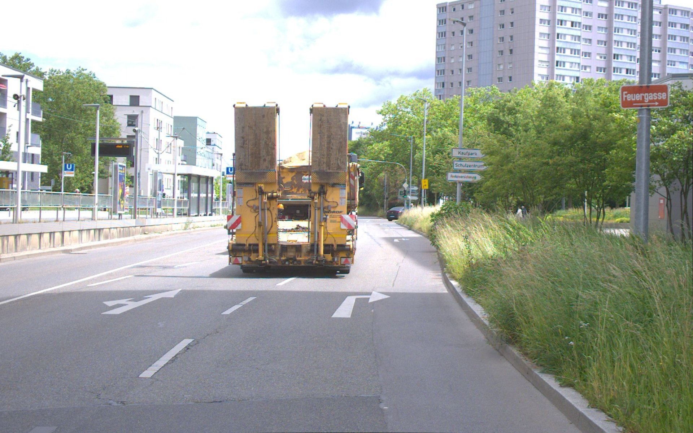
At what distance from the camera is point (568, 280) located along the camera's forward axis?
10889mm

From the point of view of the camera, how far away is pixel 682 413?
7347 mm

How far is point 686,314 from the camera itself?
1015cm

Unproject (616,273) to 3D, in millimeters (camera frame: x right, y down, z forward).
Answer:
(2620, 586, 11903)

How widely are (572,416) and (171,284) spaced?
48.2ft

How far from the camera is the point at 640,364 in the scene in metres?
8.47

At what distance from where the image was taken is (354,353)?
12.7 m

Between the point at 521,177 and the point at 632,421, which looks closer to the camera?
the point at 632,421

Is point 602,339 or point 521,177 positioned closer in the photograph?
point 602,339

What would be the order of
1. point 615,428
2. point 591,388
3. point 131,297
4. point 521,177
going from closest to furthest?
point 615,428, point 591,388, point 131,297, point 521,177

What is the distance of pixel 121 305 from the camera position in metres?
18.0

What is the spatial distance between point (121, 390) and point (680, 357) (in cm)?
448

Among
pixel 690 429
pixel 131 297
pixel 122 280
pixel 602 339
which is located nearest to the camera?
pixel 690 429

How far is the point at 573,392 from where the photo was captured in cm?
942

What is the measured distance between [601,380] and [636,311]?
1434mm

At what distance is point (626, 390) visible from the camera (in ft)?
28.0

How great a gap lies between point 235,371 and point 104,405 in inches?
83.5

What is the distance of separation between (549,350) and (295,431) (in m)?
3.13

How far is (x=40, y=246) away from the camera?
111ft

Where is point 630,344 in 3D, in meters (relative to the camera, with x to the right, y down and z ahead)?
(2.16, 0.99, 9.33)

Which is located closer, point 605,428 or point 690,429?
point 690,429

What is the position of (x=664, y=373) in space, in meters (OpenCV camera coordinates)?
(2.12, 1.06, 8.18)

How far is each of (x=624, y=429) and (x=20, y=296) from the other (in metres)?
13.5
